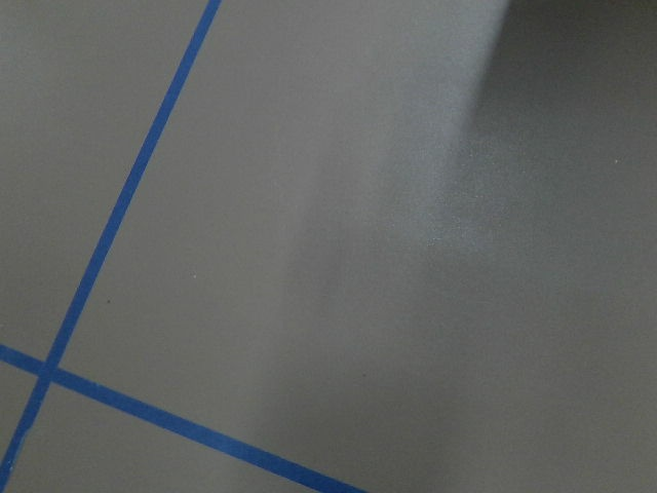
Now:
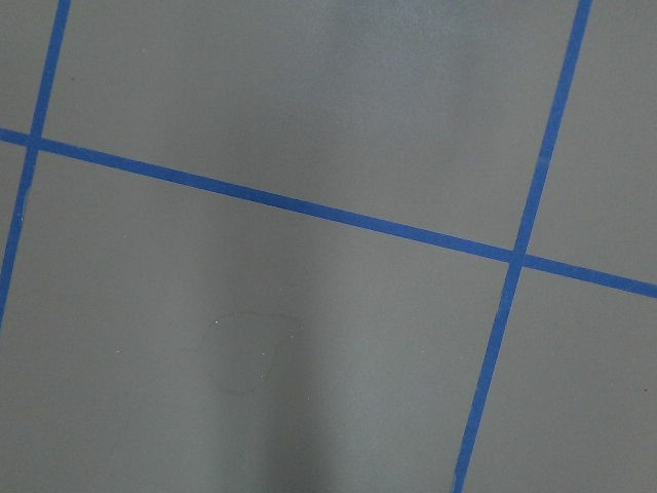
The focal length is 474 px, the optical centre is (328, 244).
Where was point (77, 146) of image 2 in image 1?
[96, 383]
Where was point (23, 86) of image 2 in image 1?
[51, 305]
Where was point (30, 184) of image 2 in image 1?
[31, 424]
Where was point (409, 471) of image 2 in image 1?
out of view
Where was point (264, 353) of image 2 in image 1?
out of view
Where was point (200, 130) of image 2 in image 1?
[246, 380]
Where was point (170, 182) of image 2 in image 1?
[200, 443]
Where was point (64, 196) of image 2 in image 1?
[67, 446]
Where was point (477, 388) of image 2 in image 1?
out of view
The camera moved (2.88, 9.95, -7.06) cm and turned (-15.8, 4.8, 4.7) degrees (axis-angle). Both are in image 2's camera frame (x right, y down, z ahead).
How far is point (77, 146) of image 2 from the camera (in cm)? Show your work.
In image 1: (96, 383)
Lens distortion: small
With the camera's turn undone = (96, 383) rotated by (15.8, -4.8, -4.7) degrees = (64, 271)
Disparity in y = 271 - 146 = 125 px
Pixels from centre = 271 - 244 = 27 px
Depth = (focal length * move down - pixels from centre * move ahead) / disparity = (474 * 9.95 - 27 * (-7.06)) / 125 = (4716.3 - (-190.62)) / 125 = 4906.92 / 125 = 39.3 cm
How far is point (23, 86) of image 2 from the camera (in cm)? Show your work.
In image 1: (51, 305)
Lens distortion: small
With the camera's turn undone = (51, 305) rotated by (15.8, -4.8, -4.7) degrees = (-3, 199)
Disparity in y = 199 - 86 = 113 px
Pixels from centre = 199 - 244 = -45 px
Depth = (focal length * move down - pixels from centre * move ahead) / disparity = (474 * 9.95 - (-45) * (-7.06)) / 113 = (4716.3 - 317.7) / 113 = 4398.6 / 113 = 38.9 cm
